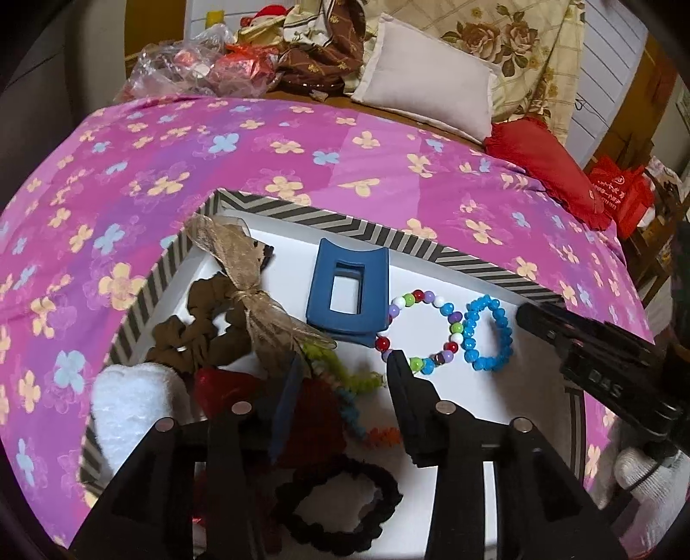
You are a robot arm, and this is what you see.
distance from camera to the tan ribbon bow seen at x=245, y=280? A rough figure will do. Use a full sentence.
The depth of the tan ribbon bow seen at x=245, y=280 is 6 in.
What depth would a depth sensor at the camera report for the white pillow seen at x=426, y=99? A rough figure will do. Use a full sentence.
The picture puts the white pillow seen at x=426, y=99 at a depth of 21 in.
How far apart, point to point, are the red bow seen at x=228, y=387 and the black scrunchie seen at x=340, y=508? A rough figure will do. Use a full sentence.
The distance of the red bow seen at x=228, y=387 from the black scrunchie seen at x=340, y=508 is about 4 in.
Range to the red bow seen at x=228, y=387? A rough figure will do. Use a full sentence.
The red bow seen at x=228, y=387 lies at roughly 4 in from the camera.
